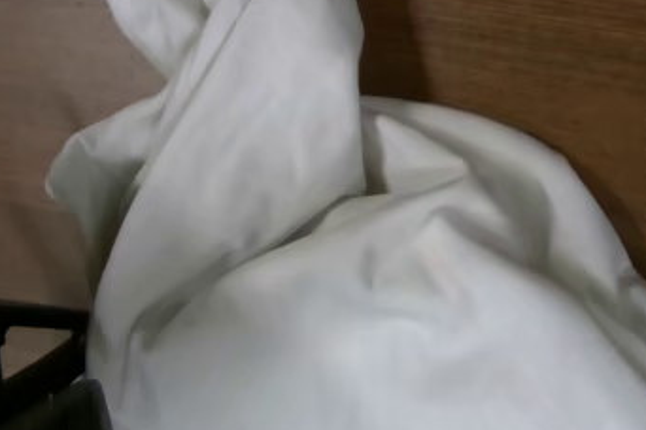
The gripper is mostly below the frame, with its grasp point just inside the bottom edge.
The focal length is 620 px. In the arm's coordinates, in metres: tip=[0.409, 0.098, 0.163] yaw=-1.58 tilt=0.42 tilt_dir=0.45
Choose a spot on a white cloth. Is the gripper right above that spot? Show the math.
White cloth: at (388, 340)
Spot straight below the gripper: (468, 266)
Error right in the picture ≈ -0.032 m
Error up in the picture ≈ -0.032 m
Picture right, in the arm's axes = (cos(yaw), sin(yaw)) = (cos(-1.58), sin(-1.58)) = (-0.009, -1.000)
Picture up, in the arm's axes = (-sin(yaw), cos(yaw)) = (1.000, -0.009)
Move = error right × picture right + error up × picture up = -0.032 × (-0.009, -1.000) + (-0.032) × (1.000, -0.009) = (-0.032, 0.032) m
Goal = tip + move = (0.409, 0.098) + (-0.032, 0.032) = (0.377, 0.130) m
Distance to move = √((-0.032)² + 0.032²) = 0.045 m
Lined up (within 0.02 m)? 0.045 ≥ 0.02, so no
